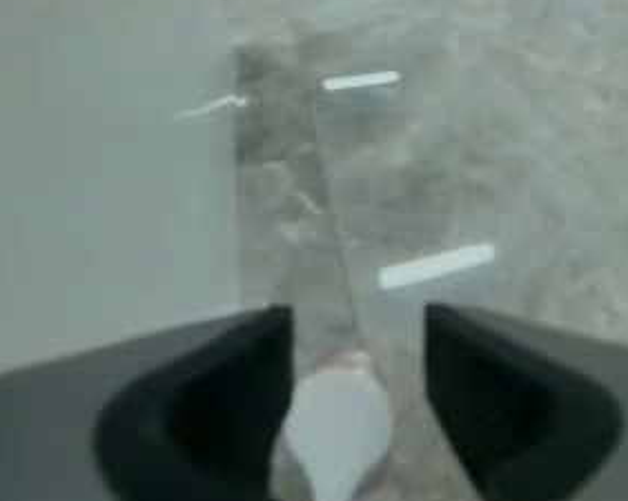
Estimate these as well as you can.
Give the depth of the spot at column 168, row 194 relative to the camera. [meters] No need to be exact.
0.24 m

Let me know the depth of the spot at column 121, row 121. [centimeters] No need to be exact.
18 cm

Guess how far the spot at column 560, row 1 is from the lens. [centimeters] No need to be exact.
66 cm

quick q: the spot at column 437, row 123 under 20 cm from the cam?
no

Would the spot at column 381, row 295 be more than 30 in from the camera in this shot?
no

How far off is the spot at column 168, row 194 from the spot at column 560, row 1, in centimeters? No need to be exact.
117 cm

